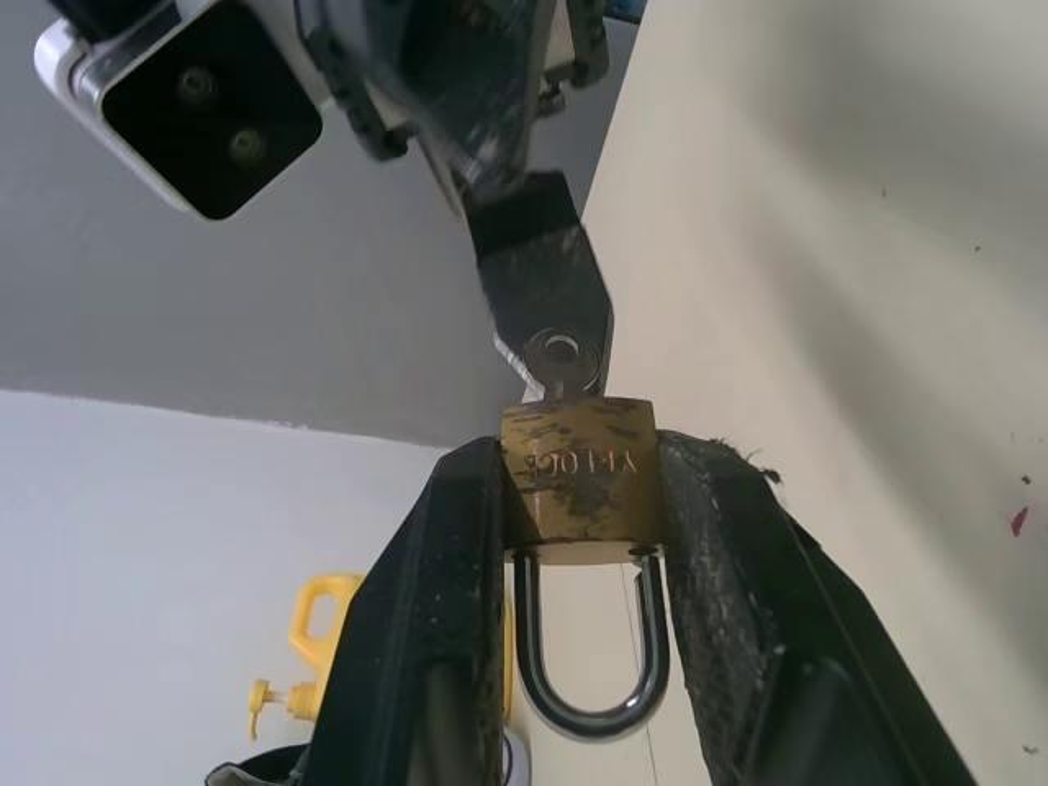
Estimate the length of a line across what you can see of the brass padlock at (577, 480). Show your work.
Real span ≈ 2.1 cm
Edges: (514, 483), (658, 478)
Span in pixels = √((658 − 514)² + (483 − 478)²) = 144 px
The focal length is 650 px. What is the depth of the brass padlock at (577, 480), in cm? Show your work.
Depth = focal length × real span / span in pixels = 650 × 2.1 / 144 = 9.5 cm
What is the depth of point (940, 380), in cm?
17.2
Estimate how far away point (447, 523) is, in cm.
7.3
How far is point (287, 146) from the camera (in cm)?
15.7
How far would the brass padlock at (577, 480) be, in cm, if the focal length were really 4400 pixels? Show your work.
Depth = focal length × real span / span in pixels = 4400 × 2.1 / 144 = 64.2 cm
